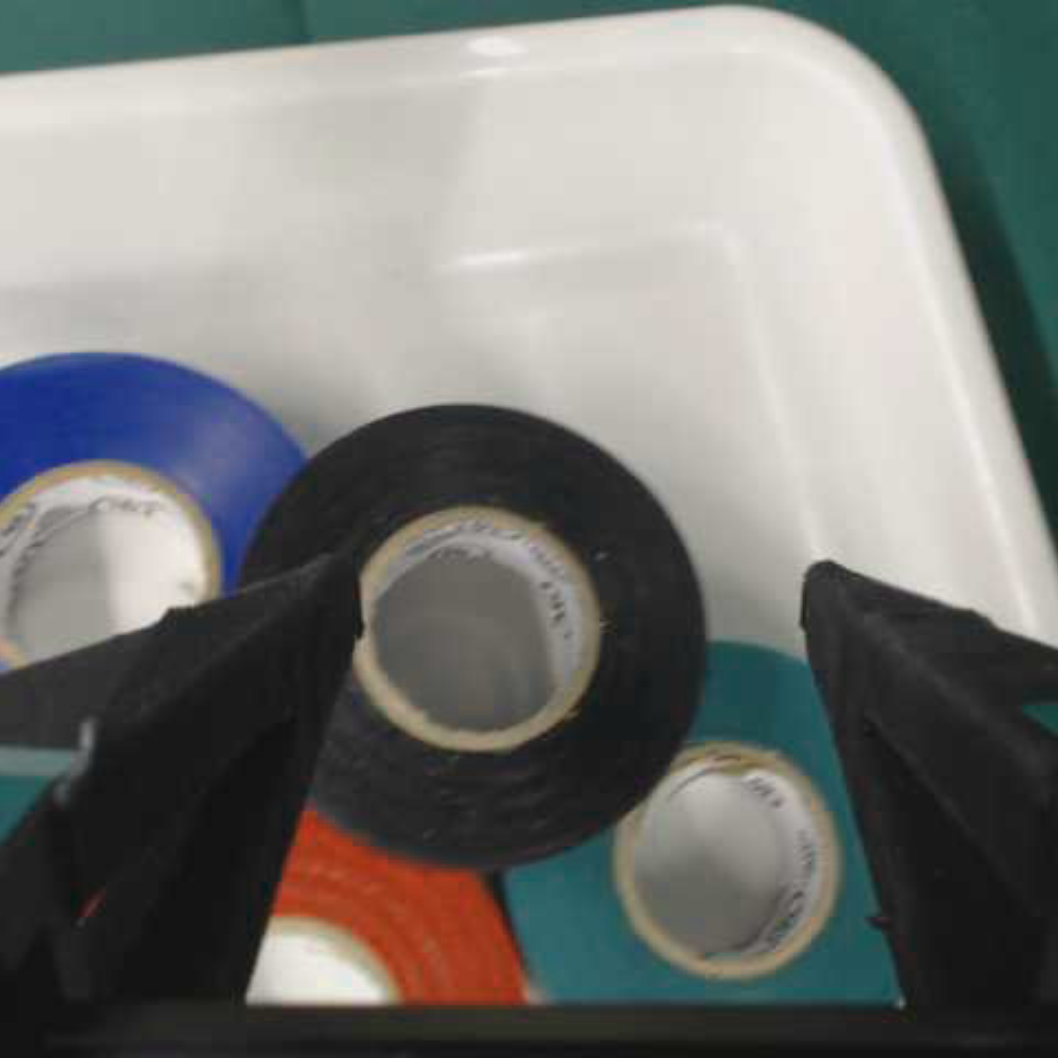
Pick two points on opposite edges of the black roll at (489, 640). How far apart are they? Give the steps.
Physical span ≈ 6.9 cm
Opposite edges: (416, 410), (555, 849)
Apparent span = √((555 − 416)² + (849 − 410)²) = 460 px
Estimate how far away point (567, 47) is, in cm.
23.7
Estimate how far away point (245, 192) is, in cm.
24.5
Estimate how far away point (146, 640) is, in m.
0.119
